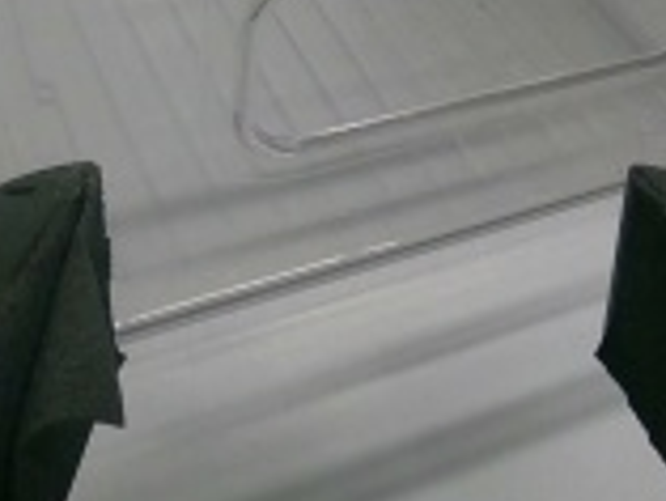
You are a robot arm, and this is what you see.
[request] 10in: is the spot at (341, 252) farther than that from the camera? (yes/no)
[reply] no
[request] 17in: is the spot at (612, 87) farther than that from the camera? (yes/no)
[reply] no
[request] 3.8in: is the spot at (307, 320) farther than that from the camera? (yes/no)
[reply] yes
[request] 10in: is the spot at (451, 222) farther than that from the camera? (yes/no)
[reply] no
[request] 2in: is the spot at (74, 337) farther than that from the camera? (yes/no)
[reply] yes
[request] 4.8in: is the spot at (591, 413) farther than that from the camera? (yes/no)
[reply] yes
